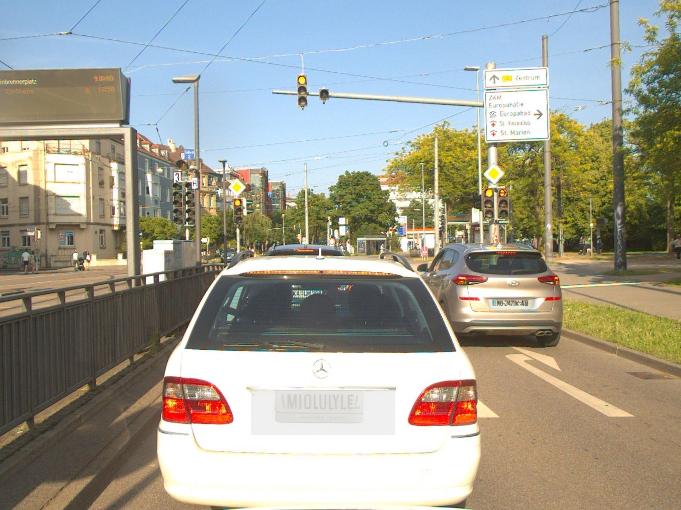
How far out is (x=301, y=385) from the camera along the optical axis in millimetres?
3256

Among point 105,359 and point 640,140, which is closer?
point 105,359

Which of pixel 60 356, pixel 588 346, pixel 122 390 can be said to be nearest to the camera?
pixel 60 356

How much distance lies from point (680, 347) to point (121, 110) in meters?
8.17

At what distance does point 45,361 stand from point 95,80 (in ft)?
14.0

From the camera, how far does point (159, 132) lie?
2488 centimetres

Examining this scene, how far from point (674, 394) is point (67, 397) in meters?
6.23

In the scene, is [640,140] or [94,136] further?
[640,140]

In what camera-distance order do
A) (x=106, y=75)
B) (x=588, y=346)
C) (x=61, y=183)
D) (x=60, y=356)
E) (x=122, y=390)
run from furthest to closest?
(x=61, y=183) > (x=588, y=346) > (x=106, y=75) > (x=122, y=390) > (x=60, y=356)

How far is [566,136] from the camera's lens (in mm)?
50281

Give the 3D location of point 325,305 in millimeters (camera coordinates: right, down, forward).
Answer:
(-76, 237, 3389)

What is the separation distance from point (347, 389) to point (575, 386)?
5.50 m

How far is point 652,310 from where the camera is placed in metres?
14.4

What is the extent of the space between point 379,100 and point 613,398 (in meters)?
13.2

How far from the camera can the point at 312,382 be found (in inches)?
128

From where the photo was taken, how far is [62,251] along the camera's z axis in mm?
73403

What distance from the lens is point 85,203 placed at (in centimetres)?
7410

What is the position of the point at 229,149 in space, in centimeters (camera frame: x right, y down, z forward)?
(-366, -331, 2248)

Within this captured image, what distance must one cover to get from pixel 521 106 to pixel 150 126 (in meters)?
12.6

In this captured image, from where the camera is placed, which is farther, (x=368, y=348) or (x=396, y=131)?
(x=396, y=131)

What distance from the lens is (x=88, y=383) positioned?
618 centimetres

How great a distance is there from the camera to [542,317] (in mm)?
10537

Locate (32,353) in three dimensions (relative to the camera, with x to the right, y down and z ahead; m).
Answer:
(-2.21, 0.67, 4.87)
